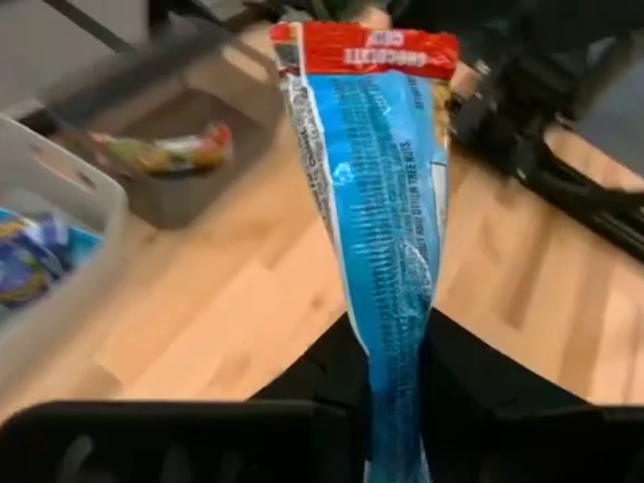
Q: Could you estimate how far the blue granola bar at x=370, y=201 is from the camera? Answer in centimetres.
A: 8.4 centimetres.
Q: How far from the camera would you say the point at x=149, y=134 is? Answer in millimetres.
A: 462 millimetres.
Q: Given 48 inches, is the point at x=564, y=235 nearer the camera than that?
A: Yep.
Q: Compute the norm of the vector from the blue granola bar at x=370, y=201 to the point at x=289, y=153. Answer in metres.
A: 0.430 metres.
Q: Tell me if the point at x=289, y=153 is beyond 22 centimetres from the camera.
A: Yep.
